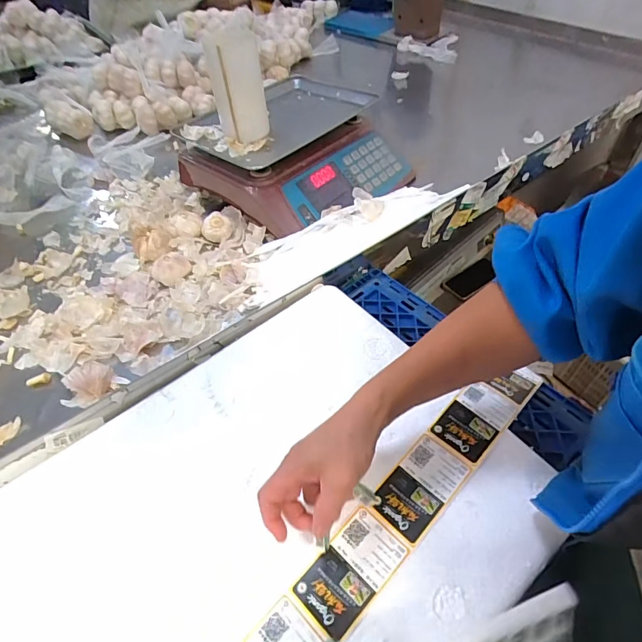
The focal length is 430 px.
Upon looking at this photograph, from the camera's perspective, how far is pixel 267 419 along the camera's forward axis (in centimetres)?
49.0

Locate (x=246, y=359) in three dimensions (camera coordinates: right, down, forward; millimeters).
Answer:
(-94, 48, 535)

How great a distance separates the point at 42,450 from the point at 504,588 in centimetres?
48.0

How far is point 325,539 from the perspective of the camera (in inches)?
14.66

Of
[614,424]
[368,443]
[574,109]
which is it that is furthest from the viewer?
[574,109]

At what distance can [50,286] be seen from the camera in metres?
0.662

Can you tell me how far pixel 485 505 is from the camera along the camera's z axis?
40.7 cm

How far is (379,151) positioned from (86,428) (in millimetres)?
631

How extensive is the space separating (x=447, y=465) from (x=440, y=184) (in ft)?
3.383

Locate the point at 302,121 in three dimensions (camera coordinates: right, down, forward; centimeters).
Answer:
(-3.5, -38.1, 81.5)

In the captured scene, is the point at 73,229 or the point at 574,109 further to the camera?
the point at 574,109

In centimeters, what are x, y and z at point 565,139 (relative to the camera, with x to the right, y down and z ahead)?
(47.7, -35.5, 83.3)

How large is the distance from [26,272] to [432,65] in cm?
111.0

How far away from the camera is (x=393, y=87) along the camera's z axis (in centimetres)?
110.0

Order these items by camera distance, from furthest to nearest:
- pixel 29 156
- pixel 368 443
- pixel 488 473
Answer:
pixel 29 156, pixel 488 473, pixel 368 443

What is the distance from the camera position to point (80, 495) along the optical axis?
460 millimetres

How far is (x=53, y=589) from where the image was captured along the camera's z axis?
16.26 inches

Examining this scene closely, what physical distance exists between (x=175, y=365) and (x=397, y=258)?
0.394 metres

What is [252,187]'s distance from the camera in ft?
2.208

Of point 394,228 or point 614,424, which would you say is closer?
point 614,424

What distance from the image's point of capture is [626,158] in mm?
1330

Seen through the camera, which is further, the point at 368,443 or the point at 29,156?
the point at 29,156

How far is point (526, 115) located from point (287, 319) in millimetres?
1083
